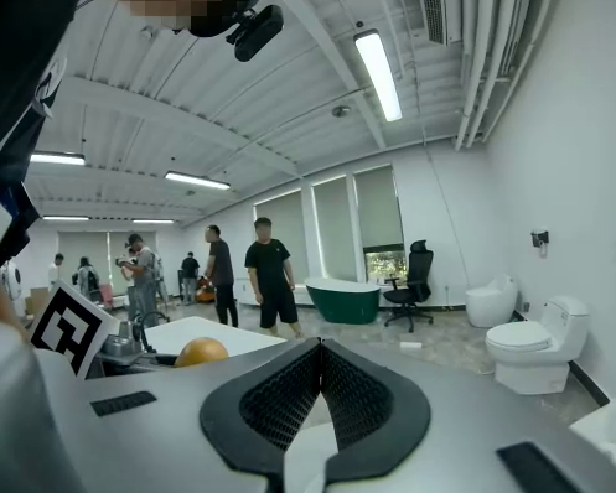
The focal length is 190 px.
**Question:** how far away is the orange located at <201, 352> from the camera in this shot
(in m)
**Answer:** 0.15m

**Question:** how far away is the spot at <310, 196> from the camera in this shot
(in m)
**Answer:** 3.77m

**Question:** how far away is the spot at <250, 300> from the camera in this shot
(in m)
**Answer:** 4.02m

**Question:** how far away is the spot at <341, 259> from the camera in this shot
(in m)
**Answer:** 3.50m

**Question:** how far away is the spot at <392, 145> from the camera in this shot
(in m)
**Answer:** 2.60m

**Question:** how far away is the spot at <273, 83> from the camera in this shot
(in m)
**Answer:** 1.56m

**Question:** How much farther than the spot at <304, 311> is the spot at <289, 244> from the camera, in m?
**Answer:** 0.58m

